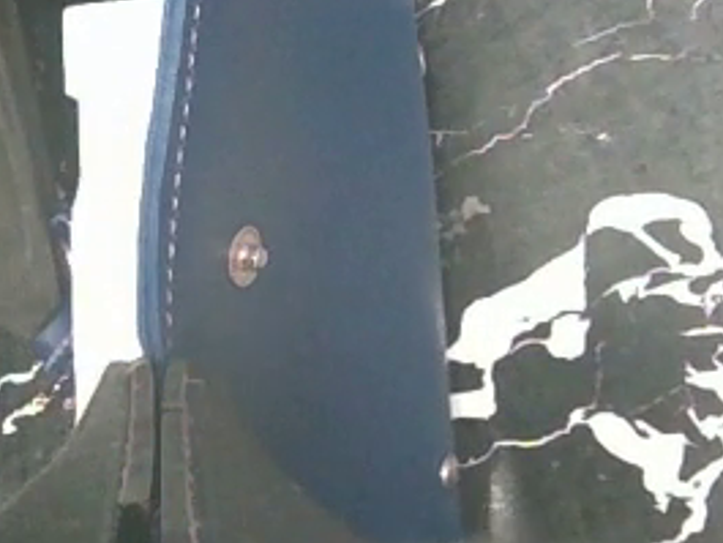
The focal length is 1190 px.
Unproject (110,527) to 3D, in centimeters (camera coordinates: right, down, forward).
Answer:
(-1.9, 1.9, 8.8)

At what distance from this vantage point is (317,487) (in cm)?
16.5

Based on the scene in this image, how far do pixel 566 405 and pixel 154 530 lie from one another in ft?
0.448

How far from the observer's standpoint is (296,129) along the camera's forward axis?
6.46 inches

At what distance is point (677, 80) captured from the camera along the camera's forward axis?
215 millimetres

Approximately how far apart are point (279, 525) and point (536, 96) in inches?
5.75

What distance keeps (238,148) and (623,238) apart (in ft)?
0.292

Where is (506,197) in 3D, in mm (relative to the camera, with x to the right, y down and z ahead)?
(26, -14, 223)

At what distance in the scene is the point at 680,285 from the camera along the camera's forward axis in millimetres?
213

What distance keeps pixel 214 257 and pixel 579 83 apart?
0.098 meters

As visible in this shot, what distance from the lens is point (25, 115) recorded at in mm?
222

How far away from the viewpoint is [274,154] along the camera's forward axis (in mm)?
160

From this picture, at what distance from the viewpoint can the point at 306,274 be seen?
0.544 feet

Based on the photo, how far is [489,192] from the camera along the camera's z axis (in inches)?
8.84

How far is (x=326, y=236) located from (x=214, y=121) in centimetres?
2.9

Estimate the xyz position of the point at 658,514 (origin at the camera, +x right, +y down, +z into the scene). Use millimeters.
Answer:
(50, 41, 213)

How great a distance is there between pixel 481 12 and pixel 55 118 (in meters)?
0.095

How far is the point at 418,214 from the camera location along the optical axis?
7.70 inches
